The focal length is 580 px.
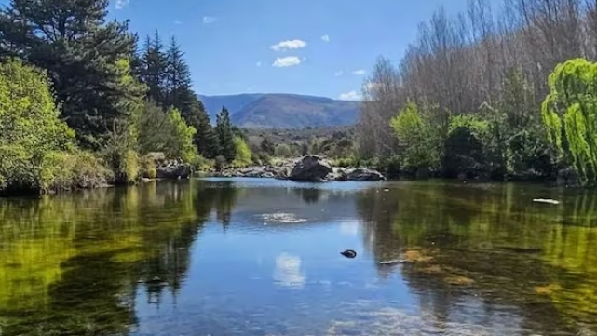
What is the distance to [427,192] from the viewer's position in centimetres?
3374

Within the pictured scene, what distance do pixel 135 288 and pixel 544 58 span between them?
47306mm

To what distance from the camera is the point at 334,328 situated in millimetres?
8070

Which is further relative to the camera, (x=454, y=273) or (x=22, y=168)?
(x=22, y=168)

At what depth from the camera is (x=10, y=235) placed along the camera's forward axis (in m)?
16.7

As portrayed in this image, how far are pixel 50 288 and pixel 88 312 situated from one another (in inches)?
76.4

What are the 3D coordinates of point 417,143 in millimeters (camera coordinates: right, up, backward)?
(12127, 2459, -58356)

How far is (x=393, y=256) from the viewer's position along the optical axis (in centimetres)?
1336

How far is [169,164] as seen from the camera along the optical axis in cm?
5759

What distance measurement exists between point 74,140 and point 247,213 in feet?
70.0

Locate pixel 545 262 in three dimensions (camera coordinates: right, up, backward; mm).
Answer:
(5260, -2005, -12177)

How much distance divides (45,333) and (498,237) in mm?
11808

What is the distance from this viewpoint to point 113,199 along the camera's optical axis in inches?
1147

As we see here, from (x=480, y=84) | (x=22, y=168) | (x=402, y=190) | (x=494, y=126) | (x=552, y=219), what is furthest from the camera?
(x=480, y=84)

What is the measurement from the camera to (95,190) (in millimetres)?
36034

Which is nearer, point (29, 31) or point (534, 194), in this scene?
point (534, 194)

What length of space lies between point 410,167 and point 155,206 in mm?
36150

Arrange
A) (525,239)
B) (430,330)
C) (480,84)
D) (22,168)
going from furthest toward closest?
(480,84), (22,168), (525,239), (430,330)

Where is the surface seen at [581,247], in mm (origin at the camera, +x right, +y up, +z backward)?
(6946, -1944, -13981)

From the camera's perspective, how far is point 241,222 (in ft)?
67.3

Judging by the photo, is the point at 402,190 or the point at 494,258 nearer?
the point at 494,258

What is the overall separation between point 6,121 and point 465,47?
51.9 meters

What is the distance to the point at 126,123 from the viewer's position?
44.3 m
